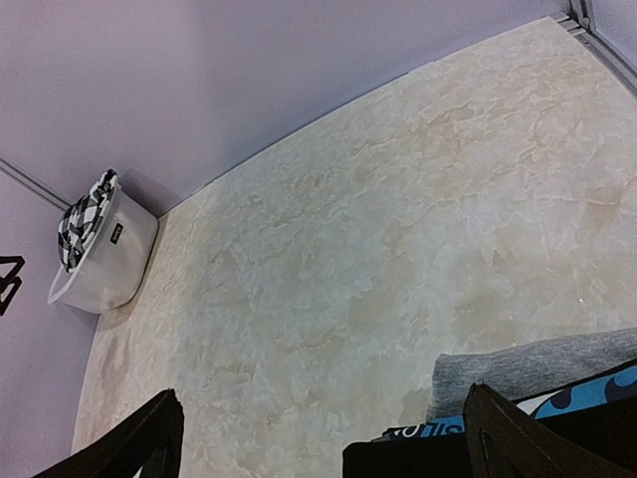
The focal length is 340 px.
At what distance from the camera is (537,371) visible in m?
0.169

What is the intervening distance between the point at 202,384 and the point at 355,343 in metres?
0.223

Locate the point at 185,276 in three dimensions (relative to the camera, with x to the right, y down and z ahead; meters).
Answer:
(-0.226, 0.065, 0.540)

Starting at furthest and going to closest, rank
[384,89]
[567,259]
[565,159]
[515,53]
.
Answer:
[384,89] → [515,53] → [565,159] → [567,259]

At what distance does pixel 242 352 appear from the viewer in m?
0.371

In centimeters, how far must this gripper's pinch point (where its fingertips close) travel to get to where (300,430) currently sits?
22.2

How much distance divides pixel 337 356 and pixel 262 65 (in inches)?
16.69

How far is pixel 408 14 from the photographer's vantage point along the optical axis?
1.264 ft

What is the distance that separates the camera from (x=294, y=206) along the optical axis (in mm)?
446

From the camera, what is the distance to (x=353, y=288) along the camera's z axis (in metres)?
0.322

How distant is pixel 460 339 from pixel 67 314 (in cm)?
91.6

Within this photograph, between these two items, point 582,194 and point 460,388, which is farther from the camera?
point 582,194

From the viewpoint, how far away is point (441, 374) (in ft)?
0.630

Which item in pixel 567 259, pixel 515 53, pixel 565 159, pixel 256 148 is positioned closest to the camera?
pixel 567 259

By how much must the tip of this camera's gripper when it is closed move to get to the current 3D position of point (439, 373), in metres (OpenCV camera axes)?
(0.073, 0.032, 0.099)

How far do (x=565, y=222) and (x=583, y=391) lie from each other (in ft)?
0.481

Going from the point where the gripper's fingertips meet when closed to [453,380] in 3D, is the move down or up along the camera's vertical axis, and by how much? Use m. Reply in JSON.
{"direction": "down", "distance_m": 0.037}

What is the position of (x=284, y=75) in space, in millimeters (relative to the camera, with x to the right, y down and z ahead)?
(-56, -252, 484)

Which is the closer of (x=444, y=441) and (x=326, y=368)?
(x=444, y=441)

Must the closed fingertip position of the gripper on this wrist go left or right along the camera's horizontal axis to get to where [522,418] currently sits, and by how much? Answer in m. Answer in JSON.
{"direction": "right", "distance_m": 0.050}

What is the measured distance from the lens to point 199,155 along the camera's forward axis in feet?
2.087

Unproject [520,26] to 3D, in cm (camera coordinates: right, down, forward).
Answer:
(28.7, -30.3, 36.3)

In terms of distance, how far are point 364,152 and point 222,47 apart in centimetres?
27.4

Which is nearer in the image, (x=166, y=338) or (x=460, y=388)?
(x=460, y=388)

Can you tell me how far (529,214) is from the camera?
9.66 inches

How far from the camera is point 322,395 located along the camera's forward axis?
28.2 cm

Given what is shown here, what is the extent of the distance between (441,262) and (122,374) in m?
0.590
